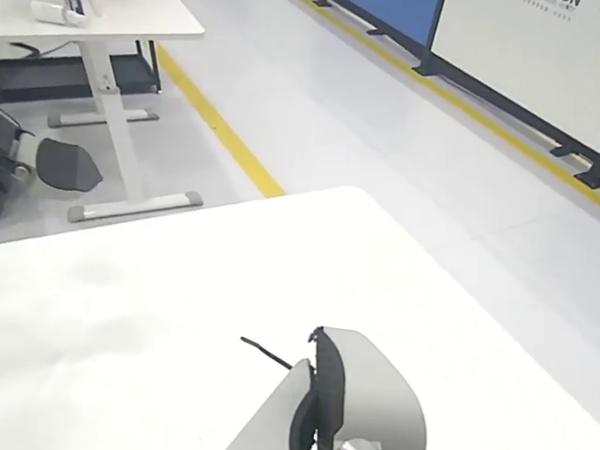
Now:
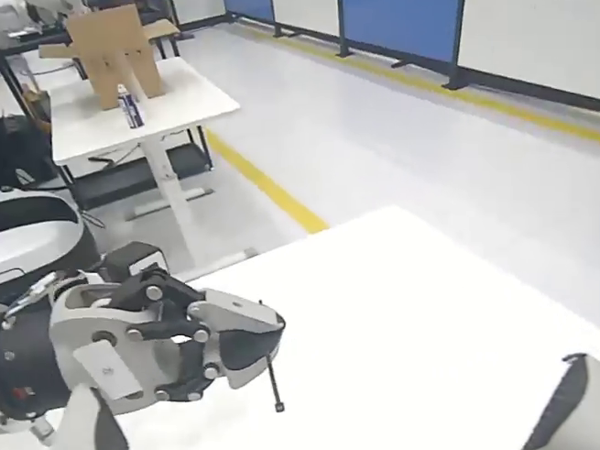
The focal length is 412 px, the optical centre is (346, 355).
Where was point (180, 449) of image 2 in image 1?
[101, 402]
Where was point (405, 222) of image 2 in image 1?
[364, 205]
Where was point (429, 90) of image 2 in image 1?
[399, 68]
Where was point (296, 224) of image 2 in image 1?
[250, 181]
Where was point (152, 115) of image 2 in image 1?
[98, 11]
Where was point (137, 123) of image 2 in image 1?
[78, 17]
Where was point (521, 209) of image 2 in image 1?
[466, 211]
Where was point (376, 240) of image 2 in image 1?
[332, 218]
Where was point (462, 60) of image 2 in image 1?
[435, 47]
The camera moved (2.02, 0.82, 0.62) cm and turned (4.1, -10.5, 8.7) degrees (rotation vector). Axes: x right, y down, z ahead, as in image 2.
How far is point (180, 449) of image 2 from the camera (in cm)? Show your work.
Match in image 1: (101, 402)
Lens distortion: small
With the camera's turn undone = (101, 402) rotated by (-4.1, 10.5, -8.7) degrees = (202, 456)
Shift in x = 202 - 180 = 22 px
Pixels from centre = 202 - 346 = -144 px
Depth = (focal length · move right - pixels from centre · move ahead) / shift = (412 · 2.02 - (-144) · 0.62) / 22 = (832.24 - (-89.28)) / 22 = 921.52 / 22 = 41.9 cm
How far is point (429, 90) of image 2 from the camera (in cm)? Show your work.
Match in image 1: (399, 68)
Lens distortion: small
With the camera's turn undone = (399, 68) rotated by (-4.1, 10.5, -8.7) degrees = (432, 92)
Shift in x = 432 - 429 = 3 px, too small to triangulate
Depth ≈ 246.2 cm
